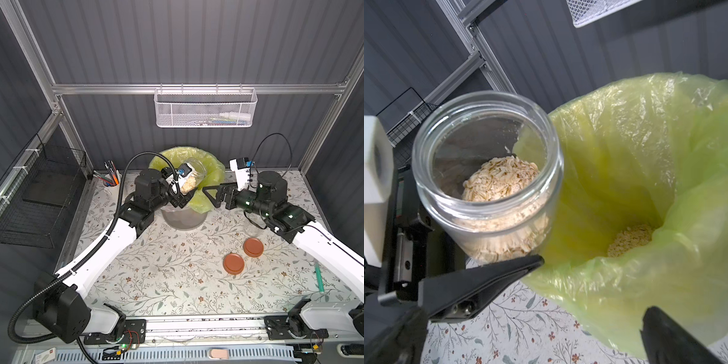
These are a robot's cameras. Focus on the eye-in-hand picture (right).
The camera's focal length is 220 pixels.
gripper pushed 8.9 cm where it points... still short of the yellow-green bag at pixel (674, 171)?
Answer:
yes
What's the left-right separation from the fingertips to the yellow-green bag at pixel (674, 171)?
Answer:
18.4 cm right
